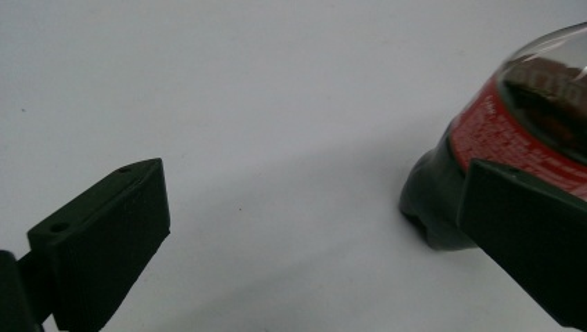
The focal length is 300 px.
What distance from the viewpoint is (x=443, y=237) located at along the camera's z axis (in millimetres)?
171

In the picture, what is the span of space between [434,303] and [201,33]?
0.252 meters

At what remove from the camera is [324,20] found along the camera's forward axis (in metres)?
0.273

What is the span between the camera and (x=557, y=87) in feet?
0.377

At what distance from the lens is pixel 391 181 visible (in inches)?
7.95

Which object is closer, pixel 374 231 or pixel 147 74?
pixel 374 231

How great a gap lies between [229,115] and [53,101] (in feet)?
0.371

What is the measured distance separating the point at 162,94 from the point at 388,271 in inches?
7.38

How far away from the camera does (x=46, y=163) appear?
0.571ft

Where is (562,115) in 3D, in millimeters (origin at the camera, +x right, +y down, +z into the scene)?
(103, -19, 113)

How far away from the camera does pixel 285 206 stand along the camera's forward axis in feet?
0.603

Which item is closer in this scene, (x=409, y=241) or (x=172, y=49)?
(x=409, y=241)

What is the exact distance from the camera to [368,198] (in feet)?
0.636

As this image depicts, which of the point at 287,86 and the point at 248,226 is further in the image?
the point at 287,86

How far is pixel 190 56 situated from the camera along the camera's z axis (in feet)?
0.752

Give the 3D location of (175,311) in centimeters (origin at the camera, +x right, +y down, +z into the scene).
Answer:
(-5.9, 7.4, 15.1)

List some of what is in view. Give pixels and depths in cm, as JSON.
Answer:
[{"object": "red label", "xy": [506, 141], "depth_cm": 12.6}]

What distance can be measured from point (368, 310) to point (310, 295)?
33 mm
